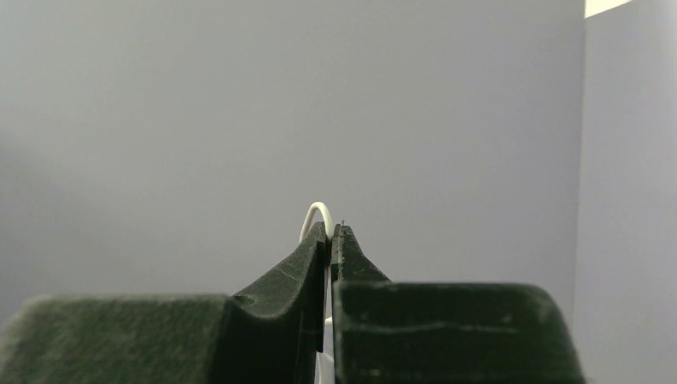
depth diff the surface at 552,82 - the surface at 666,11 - 145 mm
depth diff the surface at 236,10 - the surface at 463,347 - 540 mm
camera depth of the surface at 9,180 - 654 mm
